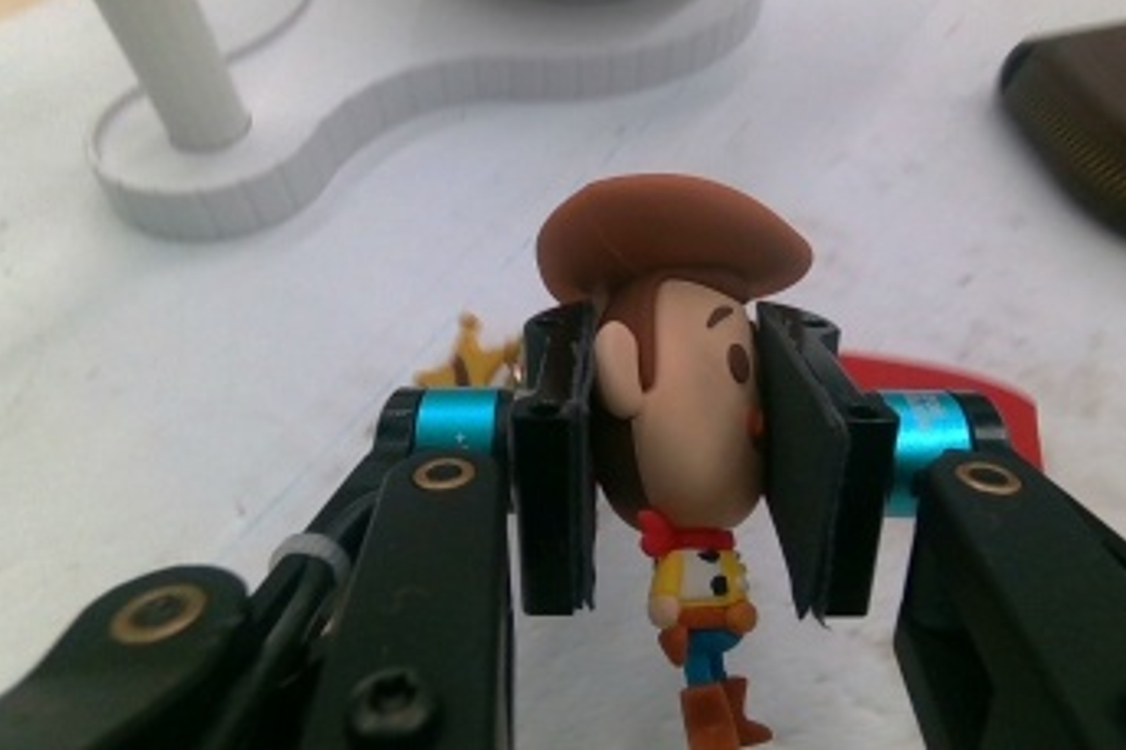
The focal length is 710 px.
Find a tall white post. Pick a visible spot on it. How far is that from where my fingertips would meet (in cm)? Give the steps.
Where the fingertips would meet: at (672, 404), depth ≈ 11.4 cm
Tall white post: at (191, 103), depth ≈ 17.4 cm
Ahead = object depth - fingertip depth = 17.4 - 11.4 = 6.0 cm
Right of the fingertips ≈ -11.4 cm
Down from the fingertips ≈ -7.0 cm
Distance = sqrt(ahead^2 + right^2 + down^2) = sqrt(6.0^2 + (-11.4)^2 + (-7.0)^2) = 14.7 cm
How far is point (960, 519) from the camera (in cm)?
6.6
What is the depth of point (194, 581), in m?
0.058
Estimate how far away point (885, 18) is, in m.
0.271
